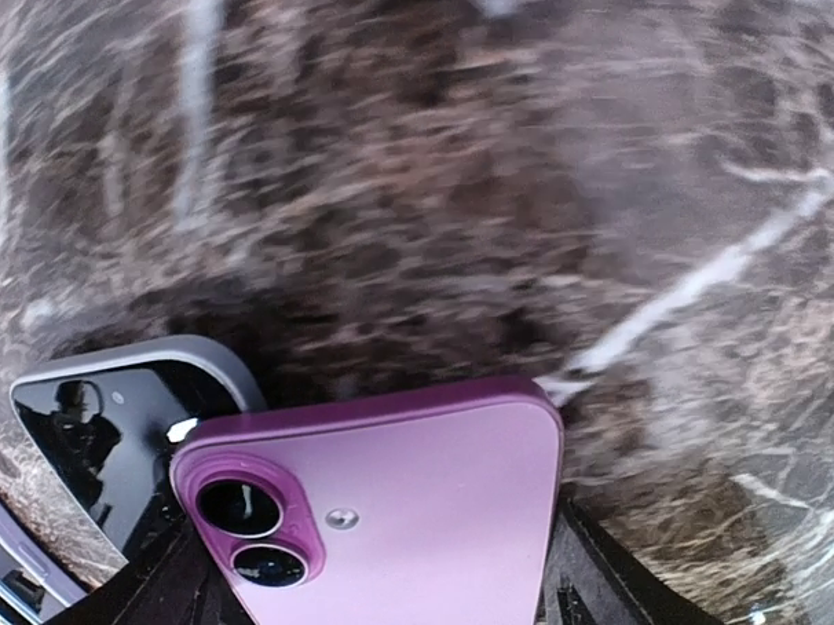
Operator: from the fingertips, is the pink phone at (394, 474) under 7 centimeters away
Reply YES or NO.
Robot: YES
